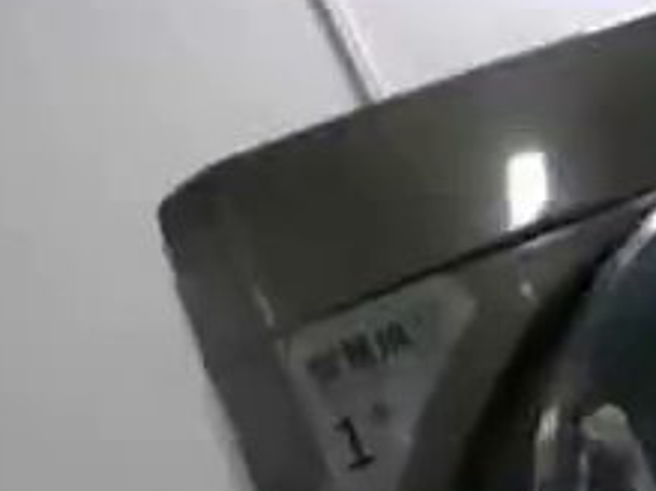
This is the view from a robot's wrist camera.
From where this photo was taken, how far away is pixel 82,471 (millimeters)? About 1296 mm
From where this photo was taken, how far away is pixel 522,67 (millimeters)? About 699 mm
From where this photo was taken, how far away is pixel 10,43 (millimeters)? About 1663 mm
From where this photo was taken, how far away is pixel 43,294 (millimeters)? About 1430 mm
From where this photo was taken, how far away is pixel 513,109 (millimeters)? About 683 mm
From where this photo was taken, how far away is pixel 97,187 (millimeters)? About 1520 mm
